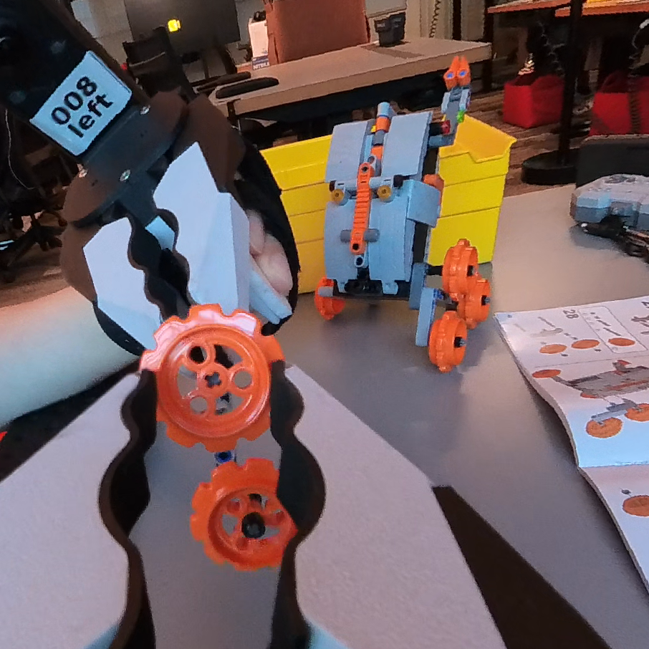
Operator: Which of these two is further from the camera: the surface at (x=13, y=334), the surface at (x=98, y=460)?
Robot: The surface at (x=13, y=334), it's more distant.
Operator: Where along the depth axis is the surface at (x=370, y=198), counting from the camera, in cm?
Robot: 40.4 centimetres, roughly.
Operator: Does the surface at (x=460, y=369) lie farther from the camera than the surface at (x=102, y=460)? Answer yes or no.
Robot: Yes
